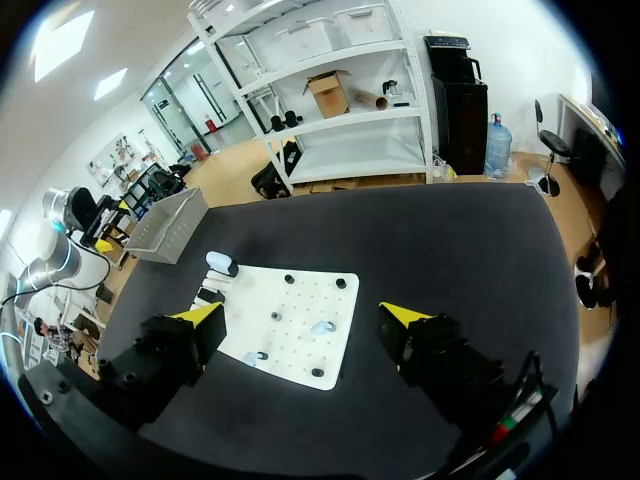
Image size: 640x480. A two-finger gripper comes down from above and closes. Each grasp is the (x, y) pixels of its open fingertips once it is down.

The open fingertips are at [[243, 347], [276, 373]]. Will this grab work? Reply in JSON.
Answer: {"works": true}

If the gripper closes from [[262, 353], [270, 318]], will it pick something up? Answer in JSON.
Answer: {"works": false, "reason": "finger_hits_object"}

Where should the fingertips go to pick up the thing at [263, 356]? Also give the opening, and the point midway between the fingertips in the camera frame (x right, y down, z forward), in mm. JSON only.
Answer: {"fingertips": [[253, 377], [263, 342]], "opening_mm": 53, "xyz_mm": [-65, 168, 240]}

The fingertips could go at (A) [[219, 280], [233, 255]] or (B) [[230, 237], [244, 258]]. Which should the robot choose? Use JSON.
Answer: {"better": "A", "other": "misses"}

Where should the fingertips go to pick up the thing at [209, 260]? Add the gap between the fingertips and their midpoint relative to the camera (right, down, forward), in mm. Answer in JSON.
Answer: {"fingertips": [[209, 270], [244, 265]], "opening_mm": 88, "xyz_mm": [-148, 63, 361]}

